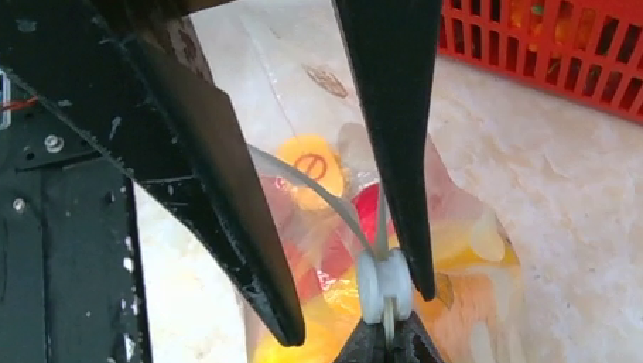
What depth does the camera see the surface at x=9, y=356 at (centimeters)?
42.6 cm.
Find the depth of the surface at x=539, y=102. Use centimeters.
47.2 cm.
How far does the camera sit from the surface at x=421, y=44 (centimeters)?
9.5 cm.
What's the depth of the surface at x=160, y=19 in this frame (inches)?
4.4 in.
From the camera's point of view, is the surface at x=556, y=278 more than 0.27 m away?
Yes.
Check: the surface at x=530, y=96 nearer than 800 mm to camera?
Yes.
